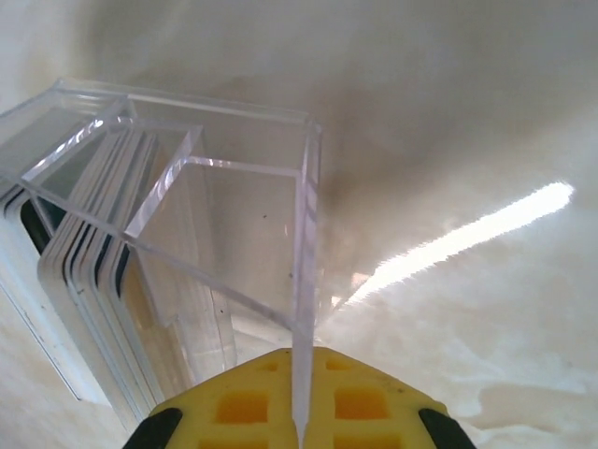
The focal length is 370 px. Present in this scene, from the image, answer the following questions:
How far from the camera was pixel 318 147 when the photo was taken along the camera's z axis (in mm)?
124

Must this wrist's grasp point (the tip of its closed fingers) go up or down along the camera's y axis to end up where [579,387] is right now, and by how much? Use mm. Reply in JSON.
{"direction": "down", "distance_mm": 23}

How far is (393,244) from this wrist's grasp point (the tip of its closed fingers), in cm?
5.9

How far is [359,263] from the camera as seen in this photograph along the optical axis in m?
0.140

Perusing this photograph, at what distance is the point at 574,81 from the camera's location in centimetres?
9.5

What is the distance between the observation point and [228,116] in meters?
0.130

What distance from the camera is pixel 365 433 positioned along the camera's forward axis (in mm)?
58

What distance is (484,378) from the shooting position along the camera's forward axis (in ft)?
0.474

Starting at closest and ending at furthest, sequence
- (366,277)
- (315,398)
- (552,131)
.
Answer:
(315,398) → (552,131) → (366,277)

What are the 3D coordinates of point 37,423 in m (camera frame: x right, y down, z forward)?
(-0.227, 0.169, 0.317)

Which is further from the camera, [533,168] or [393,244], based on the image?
[393,244]

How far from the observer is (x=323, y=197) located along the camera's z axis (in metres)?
0.133

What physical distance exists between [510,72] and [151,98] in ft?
0.390

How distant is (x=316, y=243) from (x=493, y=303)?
0.219 feet

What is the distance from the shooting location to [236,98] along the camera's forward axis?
12.6 cm

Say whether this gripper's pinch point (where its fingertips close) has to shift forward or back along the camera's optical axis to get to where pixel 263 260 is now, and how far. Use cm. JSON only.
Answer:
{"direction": "forward", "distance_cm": 5.3}

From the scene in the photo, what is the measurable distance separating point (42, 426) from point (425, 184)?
378 mm

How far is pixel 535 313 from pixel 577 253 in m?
0.026

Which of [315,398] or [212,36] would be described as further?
[212,36]

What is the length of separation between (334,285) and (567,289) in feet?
0.259

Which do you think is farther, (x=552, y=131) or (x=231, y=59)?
(x=231, y=59)

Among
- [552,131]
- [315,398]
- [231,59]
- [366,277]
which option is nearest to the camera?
[315,398]

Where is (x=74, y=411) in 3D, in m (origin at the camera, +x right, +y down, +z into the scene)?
(-0.175, 0.142, 0.282)

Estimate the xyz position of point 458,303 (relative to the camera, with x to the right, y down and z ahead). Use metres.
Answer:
(0.058, 0.027, 0.134)

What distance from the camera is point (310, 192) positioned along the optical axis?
0.132m

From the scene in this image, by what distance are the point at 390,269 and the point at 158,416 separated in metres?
0.096

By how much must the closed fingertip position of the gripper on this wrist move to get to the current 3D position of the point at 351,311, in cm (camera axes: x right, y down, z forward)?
(2.1, -0.1, 5.8)
